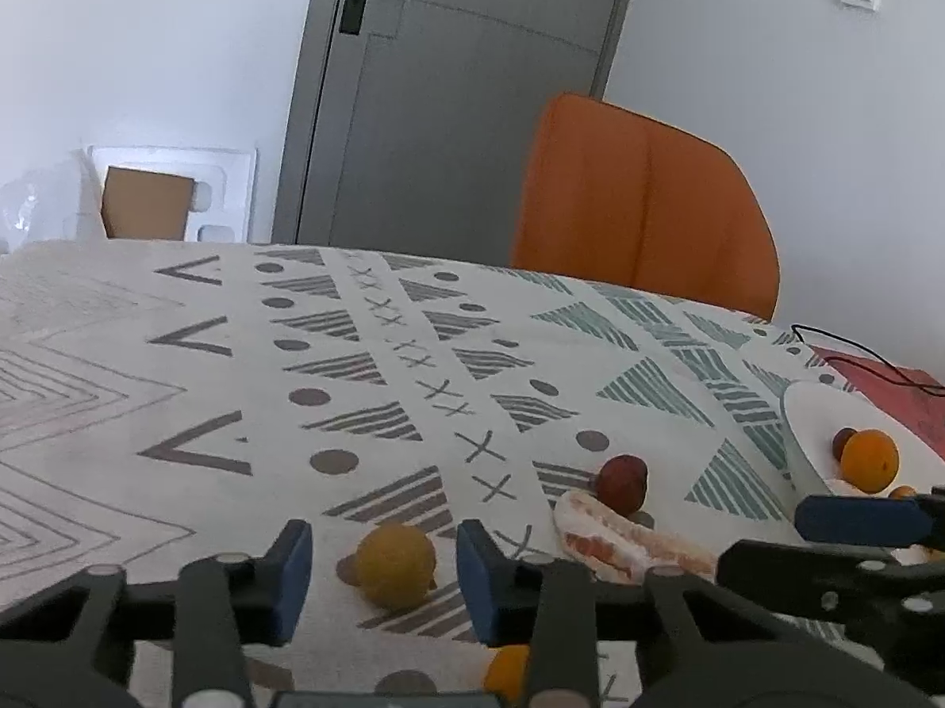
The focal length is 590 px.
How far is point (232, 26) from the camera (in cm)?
124.2
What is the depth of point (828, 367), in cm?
43.3
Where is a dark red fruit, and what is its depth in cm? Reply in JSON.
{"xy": [622, 484], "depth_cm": 23.4}
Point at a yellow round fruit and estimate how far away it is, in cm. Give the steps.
Location: (396, 564)
Edges: (363, 538), (427, 597)
Span in pixels = sqrt((427 - 363)^2 + (597 - 538)^2) = 87 px
Actual span: about 2.8 cm
Depth = focal length * actual span / span in pixels = 590 * 2.8 / 87 = 19.0 cm
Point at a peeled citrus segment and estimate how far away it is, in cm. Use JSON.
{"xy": [624, 547], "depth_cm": 20.1}
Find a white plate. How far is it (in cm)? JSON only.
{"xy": [807, 420], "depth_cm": 30.0}
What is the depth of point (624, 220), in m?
0.722
